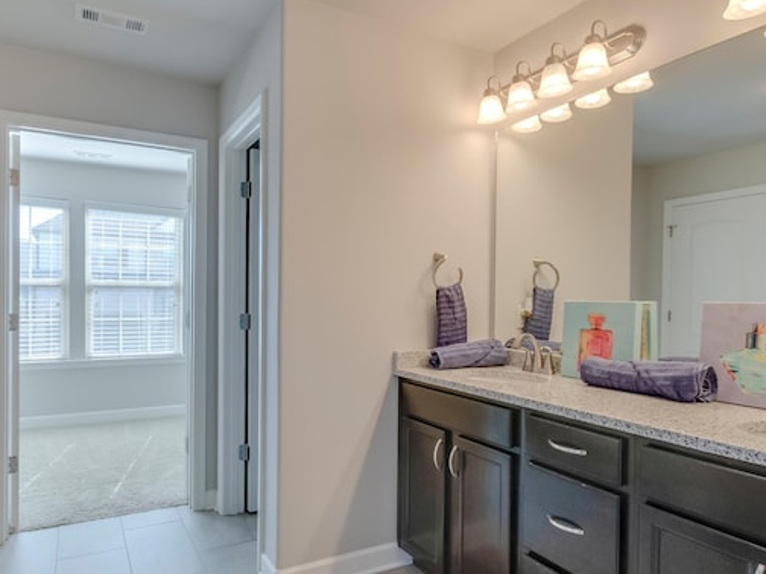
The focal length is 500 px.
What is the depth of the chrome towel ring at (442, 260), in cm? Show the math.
Edge pixels: (436, 252), (436, 288)
Real span ≈ 16.7 cm
Span in the image = 288 − 252 = 36 px
Depth = focal length × real span ÷ span in the image = 500 × 16.7 ÷ 36 = 231.9 cm
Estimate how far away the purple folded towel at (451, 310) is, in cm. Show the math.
Edge pixels: (450, 285), (451, 345)
Real span ≈ 27.5 cm
Span in the image = √((451 − 450)² + (345 − 285)²) = 60 px
Depth = focal length × real span ÷ span in the image = 500 × 27.5 ÷ 60 = 229.2 cm
